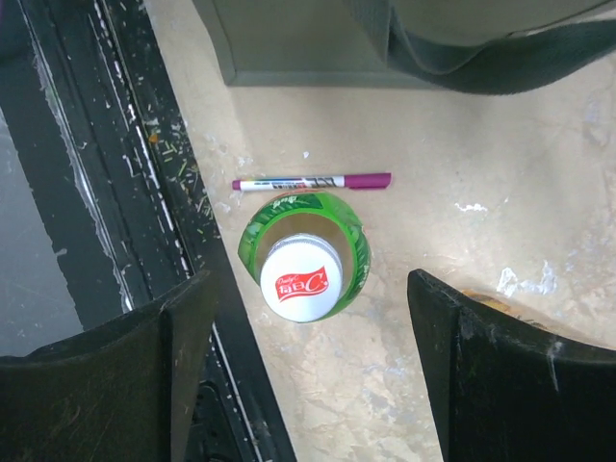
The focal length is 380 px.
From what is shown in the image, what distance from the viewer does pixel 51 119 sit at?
33.1cm

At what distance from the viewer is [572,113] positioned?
341mm

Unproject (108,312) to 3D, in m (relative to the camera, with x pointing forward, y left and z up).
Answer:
(0.351, 0.193, -0.071)

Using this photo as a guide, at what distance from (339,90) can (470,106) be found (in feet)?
0.392

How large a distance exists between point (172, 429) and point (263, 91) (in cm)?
29.6

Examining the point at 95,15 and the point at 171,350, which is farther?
the point at 95,15

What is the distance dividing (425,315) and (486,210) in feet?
0.863

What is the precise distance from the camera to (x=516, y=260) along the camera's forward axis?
1.171 ft

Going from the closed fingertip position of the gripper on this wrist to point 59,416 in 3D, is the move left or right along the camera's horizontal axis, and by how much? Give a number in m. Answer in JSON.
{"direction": "left", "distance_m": 0.039}

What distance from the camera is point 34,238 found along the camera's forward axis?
343 mm

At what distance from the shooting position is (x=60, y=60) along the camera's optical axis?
0.327 metres

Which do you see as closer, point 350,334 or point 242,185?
point 242,185

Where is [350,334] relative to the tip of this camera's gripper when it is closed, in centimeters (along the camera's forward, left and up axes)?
(21.5, -3.6, -7.9)

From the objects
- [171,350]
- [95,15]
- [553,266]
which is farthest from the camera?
[553,266]

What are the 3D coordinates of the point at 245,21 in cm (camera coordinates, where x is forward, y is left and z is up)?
(24.2, 4.4, 13.9)

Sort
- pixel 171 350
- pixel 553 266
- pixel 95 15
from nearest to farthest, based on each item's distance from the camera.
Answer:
pixel 171 350
pixel 95 15
pixel 553 266

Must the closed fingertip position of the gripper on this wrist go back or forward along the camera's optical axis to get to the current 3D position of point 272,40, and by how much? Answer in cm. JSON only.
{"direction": "forward", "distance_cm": 11.9}

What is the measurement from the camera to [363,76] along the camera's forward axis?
334 millimetres

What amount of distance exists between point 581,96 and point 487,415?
0.369 meters

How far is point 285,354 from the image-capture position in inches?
14.43

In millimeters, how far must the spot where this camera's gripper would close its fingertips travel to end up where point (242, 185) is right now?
206

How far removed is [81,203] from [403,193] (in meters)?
0.294

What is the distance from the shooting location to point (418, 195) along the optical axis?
349 mm

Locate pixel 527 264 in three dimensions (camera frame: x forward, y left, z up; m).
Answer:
(0.357, -0.203, -0.027)

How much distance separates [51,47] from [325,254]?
34.9 centimetres

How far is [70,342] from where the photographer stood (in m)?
0.079
